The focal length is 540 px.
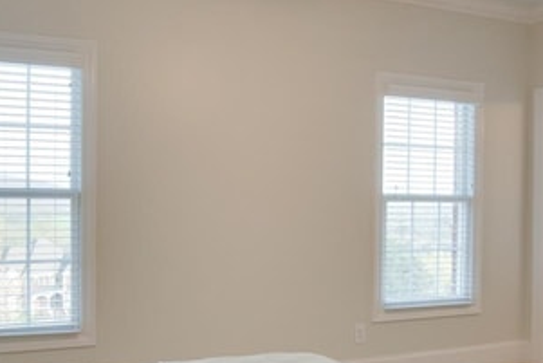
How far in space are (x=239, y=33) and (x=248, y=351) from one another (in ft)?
6.73

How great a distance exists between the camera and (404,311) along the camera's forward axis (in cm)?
402

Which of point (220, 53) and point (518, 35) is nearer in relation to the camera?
point (220, 53)

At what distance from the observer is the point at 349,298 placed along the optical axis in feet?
12.6

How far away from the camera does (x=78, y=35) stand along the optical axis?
3.11 metres

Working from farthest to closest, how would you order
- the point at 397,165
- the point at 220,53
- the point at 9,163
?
1. the point at 397,165
2. the point at 220,53
3. the point at 9,163

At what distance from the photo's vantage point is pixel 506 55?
178 inches

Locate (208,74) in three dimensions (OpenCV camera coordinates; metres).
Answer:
(-0.41, -0.66, 3.43)

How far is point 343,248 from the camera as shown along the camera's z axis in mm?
3825

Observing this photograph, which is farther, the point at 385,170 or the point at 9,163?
the point at 385,170

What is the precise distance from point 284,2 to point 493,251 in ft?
8.23

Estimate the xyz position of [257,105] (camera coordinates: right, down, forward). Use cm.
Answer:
(-11, -49, 357)

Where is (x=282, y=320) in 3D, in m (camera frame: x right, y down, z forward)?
(0.06, 0.93, 3.62)

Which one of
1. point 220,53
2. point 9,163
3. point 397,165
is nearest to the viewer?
point 9,163

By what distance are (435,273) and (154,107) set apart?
2.45 metres

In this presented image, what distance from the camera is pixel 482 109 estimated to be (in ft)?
14.4

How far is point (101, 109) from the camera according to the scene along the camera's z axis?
3136 millimetres

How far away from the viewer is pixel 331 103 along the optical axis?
3815mm

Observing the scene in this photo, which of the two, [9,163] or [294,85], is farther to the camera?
[294,85]

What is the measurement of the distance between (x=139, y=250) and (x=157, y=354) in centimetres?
66

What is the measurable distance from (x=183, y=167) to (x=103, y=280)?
0.84 meters

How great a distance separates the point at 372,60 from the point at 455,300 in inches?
75.4

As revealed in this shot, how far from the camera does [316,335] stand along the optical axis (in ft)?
12.2
